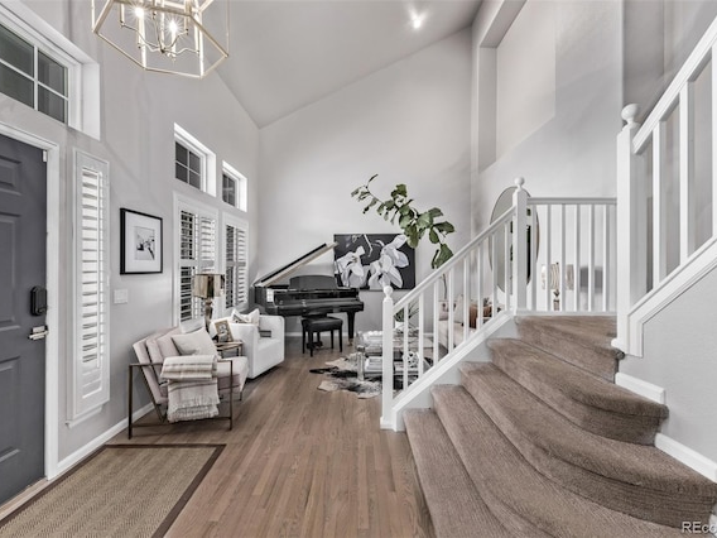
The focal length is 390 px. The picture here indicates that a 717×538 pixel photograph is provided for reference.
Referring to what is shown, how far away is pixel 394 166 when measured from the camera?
286 inches

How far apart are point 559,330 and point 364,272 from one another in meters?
4.76

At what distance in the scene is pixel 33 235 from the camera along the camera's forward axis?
7.86 feet

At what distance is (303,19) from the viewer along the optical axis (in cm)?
474

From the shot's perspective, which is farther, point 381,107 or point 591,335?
point 381,107

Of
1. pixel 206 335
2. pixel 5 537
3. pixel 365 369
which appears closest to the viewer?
pixel 5 537

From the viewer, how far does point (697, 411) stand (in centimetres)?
156

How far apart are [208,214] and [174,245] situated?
101cm

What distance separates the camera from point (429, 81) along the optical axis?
7.22 m

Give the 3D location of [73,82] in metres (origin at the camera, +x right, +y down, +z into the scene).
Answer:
(-2.05, -1.34, 2.84)

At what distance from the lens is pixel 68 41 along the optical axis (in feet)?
8.59

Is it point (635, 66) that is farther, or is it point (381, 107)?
point (381, 107)

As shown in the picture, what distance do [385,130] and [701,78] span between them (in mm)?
4967

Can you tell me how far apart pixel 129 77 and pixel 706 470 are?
438cm

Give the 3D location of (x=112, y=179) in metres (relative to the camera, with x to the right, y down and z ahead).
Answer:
(-1.92, -0.69, 3.08)

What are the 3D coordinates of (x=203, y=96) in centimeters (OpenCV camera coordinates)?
(-184, -205, 470)

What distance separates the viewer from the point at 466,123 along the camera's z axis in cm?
724

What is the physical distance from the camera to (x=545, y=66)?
5017mm

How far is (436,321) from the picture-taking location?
118 inches

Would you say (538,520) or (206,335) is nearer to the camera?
(538,520)

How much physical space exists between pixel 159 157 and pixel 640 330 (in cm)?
401

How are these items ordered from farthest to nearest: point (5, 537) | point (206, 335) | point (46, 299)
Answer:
1. point (206, 335)
2. point (46, 299)
3. point (5, 537)

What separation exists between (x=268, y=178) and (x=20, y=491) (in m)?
5.79
